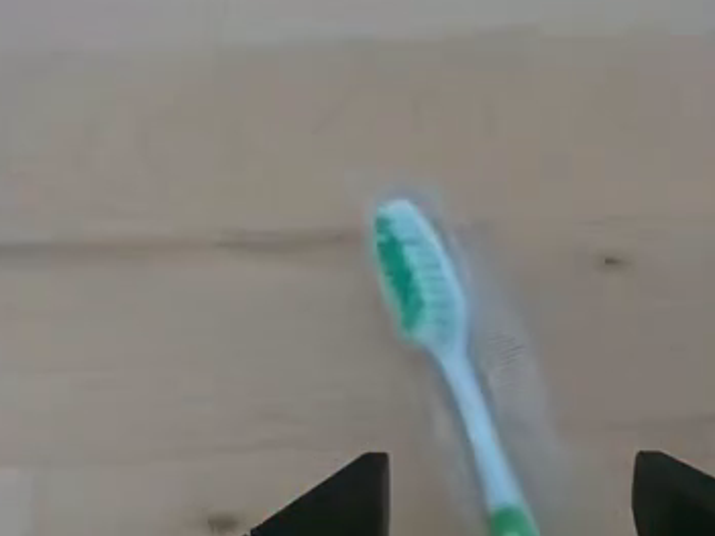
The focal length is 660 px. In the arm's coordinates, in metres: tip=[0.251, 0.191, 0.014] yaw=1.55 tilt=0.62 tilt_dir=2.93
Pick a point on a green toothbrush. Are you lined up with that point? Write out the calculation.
Green toothbrush: at (473, 426)
Spot straight below the gripper: (483, 484)
Gap right in the picture ≈ -0.002 m
Gap up in the picture ≈ 0.011 m
Picture right, in the arm's axes = (cos(yaw), sin(yaw)) = (cos(1.55), sin(1.55)) = (0.021, 1.000)
Picture up, in the arm's axes = (-sin(yaw), cos(yaw)) = (-1.000, 0.021)
Move = gap right × picture right + gap up × picture up = -0.002 × (0.021, 1.000) + 0.011 × (-1.000, 0.021) = (-0.011, -0.002) m
New position = tip + move = (0.251, 0.191) + (-0.011, -0.002) = (0.240, 0.189) m
Distance to move = √((-0.011)² + (-0.002)²) = 0.011 m
Lined up (within 0.02 m)? 0.011 < 0.02, so yes
